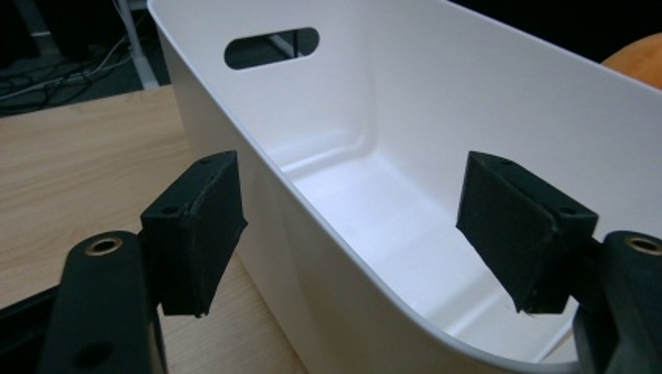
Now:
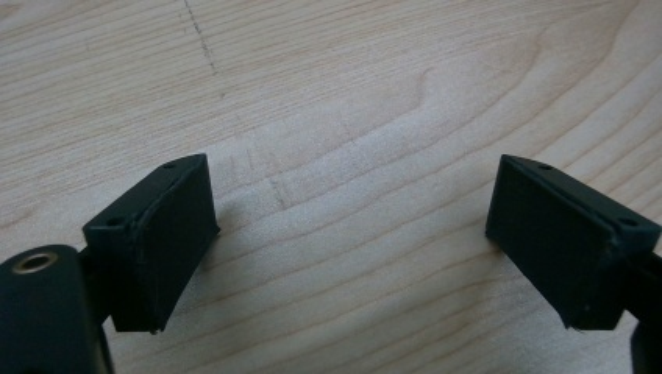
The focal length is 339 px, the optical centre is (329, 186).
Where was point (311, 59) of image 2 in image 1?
[219, 353]
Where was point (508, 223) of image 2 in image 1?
on the gripper
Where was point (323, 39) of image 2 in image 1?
[227, 334]
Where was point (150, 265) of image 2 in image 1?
on the gripper
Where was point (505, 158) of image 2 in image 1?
on the gripper
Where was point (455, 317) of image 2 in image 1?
out of view
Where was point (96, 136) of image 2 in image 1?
out of view
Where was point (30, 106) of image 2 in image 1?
out of view
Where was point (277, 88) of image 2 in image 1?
out of view
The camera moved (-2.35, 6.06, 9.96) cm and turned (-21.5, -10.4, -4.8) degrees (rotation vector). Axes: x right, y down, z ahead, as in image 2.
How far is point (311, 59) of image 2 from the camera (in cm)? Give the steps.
In image 1: (219, 353)
Lens distortion: small
Without the rotation = (219, 353) rotated by (21.5, 10.4, 4.8) degrees = (285, 205)
Parallax in y = 205 - 59 = 146 px
Pixels from centre = 205 - 186 = 19 px
Depth = (focal length × move down - pixels from centre × move ahead) / parallax = (339 × 6.06 - 19 × 9.96) / 146 = (2054.34 - 189.24) / 146 = 1865.1 / 146 = 12.8 cm
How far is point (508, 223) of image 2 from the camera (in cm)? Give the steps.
In image 1: it moves with the camera, so can't triangulate
Depth ≈ 8.5 cm
